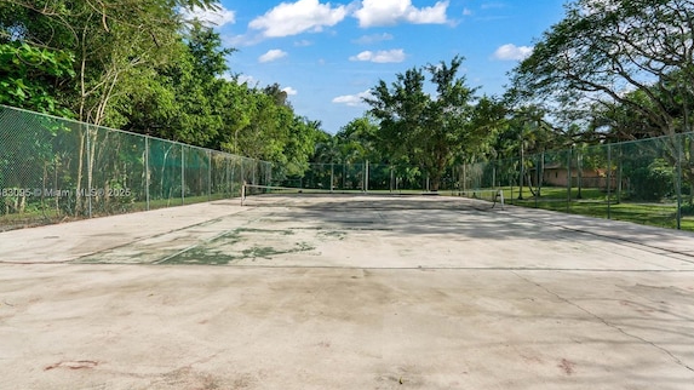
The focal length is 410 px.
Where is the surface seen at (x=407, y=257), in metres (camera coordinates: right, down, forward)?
(0.97, 1.00, 6.57)

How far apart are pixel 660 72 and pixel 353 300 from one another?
18998mm

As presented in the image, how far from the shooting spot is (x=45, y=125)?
32.8 feet

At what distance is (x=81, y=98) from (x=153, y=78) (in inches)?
178

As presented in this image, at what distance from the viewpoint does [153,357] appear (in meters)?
2.89

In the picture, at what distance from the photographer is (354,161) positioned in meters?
45.4

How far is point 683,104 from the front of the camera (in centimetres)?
1685

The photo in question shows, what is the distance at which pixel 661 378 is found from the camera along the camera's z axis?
101 inches

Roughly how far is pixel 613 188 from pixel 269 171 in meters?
24.2

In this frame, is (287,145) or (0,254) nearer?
(0,254)

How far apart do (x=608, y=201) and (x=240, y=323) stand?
44.4ft

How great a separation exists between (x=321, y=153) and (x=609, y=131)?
30889mm

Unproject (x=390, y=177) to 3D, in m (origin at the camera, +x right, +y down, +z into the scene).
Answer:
(3.70, -1.48, 34.62)

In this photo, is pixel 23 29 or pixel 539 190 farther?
pixel 539 190

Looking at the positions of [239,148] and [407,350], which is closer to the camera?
[407,350]

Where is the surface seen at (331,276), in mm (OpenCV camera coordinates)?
(-193, 1028, 5203)

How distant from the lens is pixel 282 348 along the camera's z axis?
305 cm

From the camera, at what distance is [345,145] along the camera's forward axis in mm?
46369

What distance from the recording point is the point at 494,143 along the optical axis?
4255 cm

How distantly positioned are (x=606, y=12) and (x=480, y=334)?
17.5 meters

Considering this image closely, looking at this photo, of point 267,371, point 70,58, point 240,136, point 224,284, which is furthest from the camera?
point 240,136

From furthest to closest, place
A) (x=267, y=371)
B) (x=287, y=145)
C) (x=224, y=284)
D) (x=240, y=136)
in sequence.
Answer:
(x=287, y=145) → (x=240, y=136) → (x=224, y=284) → (x=267, y=371)

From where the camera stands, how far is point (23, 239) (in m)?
7.90
